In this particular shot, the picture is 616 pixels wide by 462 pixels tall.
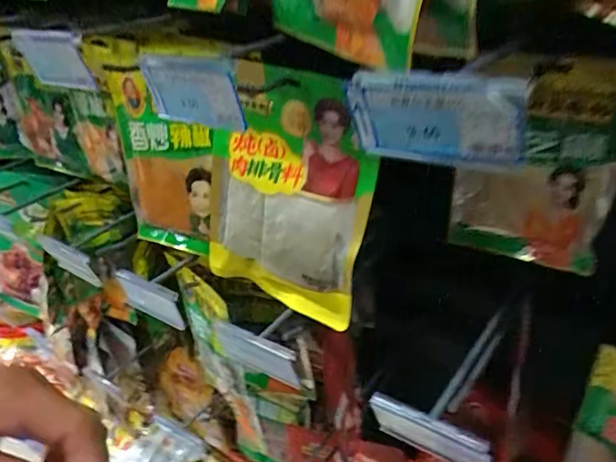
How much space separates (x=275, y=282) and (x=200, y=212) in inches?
4.28

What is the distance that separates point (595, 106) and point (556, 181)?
61 mm

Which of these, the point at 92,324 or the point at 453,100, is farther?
the point at 92,324

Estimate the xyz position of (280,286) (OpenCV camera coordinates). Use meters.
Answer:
(-0.025, 0.050, 0.474)

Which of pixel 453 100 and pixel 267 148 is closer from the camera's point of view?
pixel 453 100

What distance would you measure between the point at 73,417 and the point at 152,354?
0.635 metres

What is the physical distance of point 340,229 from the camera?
0.431 metres

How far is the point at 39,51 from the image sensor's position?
1.363ft

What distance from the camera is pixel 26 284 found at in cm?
86.5

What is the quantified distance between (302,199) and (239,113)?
0.135 meters

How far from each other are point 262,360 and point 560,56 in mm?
320

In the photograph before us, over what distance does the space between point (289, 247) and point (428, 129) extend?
237 millimetres

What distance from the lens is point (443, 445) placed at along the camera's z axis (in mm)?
358

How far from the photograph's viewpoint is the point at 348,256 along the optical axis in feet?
1.448

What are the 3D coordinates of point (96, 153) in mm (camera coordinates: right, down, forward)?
(-272, -99, 677)

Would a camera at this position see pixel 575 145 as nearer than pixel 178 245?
Yes

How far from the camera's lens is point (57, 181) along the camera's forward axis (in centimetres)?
80.0

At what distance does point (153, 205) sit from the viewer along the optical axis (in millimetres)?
565

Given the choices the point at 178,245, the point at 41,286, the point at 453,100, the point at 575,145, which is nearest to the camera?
the point at 453,100

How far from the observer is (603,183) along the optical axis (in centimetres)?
39.8

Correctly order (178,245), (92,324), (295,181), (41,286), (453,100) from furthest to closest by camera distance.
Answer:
1. (41,286)
2. (92,324)
3. (178,245)
4. (295,181)
5. (453,100)

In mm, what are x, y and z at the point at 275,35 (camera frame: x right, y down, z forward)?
(-26, -154, 415)

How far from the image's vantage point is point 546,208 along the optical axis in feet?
1.382
